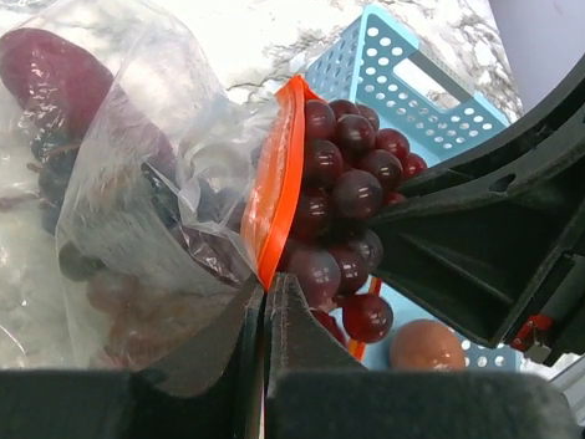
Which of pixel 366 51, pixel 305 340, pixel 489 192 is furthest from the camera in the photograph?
pixel 366 51

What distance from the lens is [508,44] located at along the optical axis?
2.531 feet

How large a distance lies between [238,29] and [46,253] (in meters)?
0.246

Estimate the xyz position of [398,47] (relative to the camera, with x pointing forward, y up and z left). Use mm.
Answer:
(414, 146, -90)

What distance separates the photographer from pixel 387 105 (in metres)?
0.467

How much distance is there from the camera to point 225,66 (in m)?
0.388

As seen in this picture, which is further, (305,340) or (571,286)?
(571,286)

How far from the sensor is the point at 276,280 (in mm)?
134

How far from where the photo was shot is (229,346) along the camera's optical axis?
3.48 inches

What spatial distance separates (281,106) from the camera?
175mm

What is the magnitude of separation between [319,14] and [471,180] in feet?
1.180

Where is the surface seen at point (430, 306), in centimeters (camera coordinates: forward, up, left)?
(19.2, -3.5, -5.4)

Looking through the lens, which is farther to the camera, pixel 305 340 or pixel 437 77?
pixel 437 77

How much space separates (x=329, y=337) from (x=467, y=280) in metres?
0.113

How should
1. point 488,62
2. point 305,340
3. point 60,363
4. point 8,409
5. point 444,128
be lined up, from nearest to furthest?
point 8,409, point 305,340, point 60,363, point 444,128, point 488,62

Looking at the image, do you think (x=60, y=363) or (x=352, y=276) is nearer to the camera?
(x=352, y=276)

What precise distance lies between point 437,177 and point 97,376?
0.580 ft

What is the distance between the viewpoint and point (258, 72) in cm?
40.8

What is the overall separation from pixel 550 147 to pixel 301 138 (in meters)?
0.077

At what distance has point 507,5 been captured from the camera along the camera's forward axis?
77.0 centimetres

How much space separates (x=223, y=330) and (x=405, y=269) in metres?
0.116

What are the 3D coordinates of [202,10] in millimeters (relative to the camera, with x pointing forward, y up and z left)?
(388, 166, 72)

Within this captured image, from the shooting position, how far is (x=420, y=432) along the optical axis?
0.030 m
